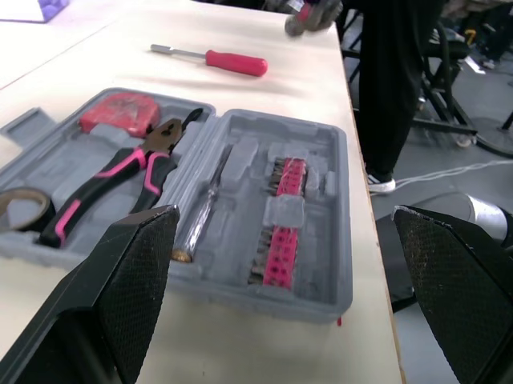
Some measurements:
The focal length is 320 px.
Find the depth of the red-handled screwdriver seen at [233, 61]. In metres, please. Approximately 0.424 m.
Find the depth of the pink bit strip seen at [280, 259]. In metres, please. Approximately 0.194 m.
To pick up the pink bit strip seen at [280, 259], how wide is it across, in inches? Looks like 0.7 in.
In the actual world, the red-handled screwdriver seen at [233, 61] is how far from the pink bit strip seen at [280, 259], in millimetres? About 318 mm, straight-line.
